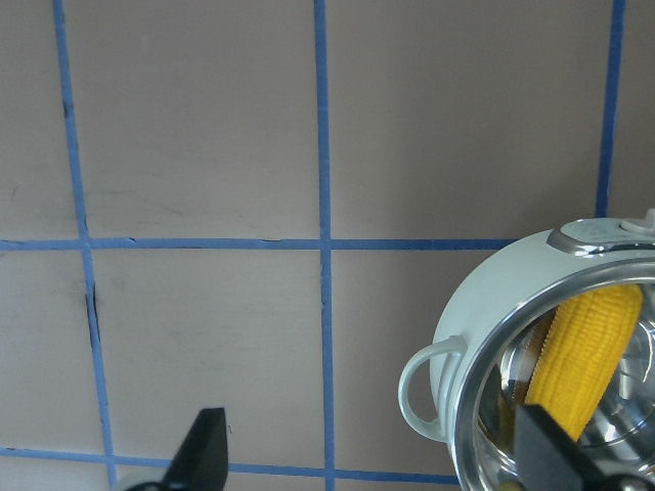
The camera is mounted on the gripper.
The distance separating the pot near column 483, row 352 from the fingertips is 0.166 m.
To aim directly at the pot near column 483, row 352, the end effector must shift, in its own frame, down.
